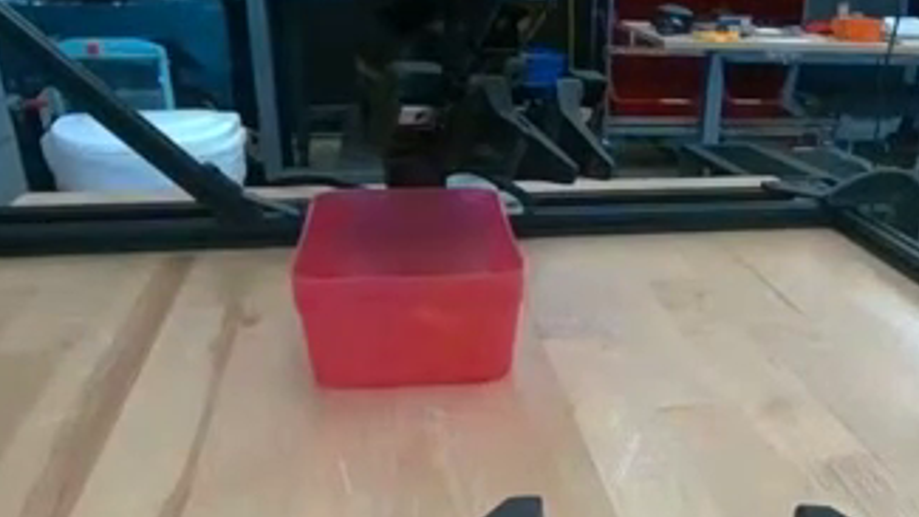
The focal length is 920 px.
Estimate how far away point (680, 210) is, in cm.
80.6
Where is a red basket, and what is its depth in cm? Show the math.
Location: (414, 343)
Endpoints: (295, 288), (521, 288)
Apparent size = 521 - 295 = 226 px
True size ≈ 11.8 cm
Distance from the camera = focal length × true size / apparent size = 920 × 11.8 / 226 = 48.0 cm
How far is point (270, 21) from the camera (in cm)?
243.8
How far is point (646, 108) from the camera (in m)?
3.65
